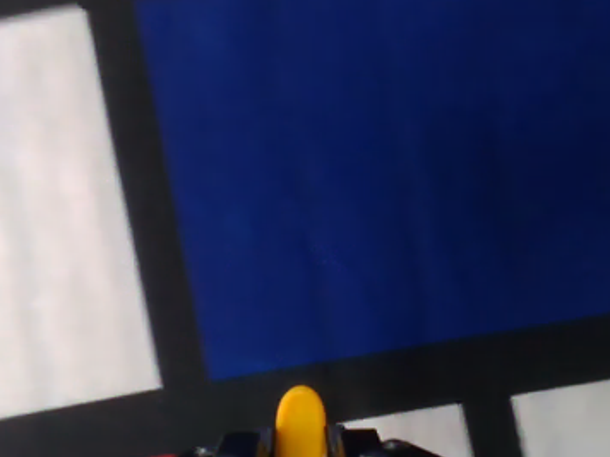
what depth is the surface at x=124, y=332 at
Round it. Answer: ~32 centimeters.
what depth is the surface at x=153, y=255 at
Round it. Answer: ~32 centimeters.
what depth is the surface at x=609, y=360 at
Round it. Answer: ~31 centimeters.
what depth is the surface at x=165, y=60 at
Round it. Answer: ~32 centimeters.
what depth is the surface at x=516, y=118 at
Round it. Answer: ~31 centimeters.
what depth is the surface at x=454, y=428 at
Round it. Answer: ~31 centimeters.
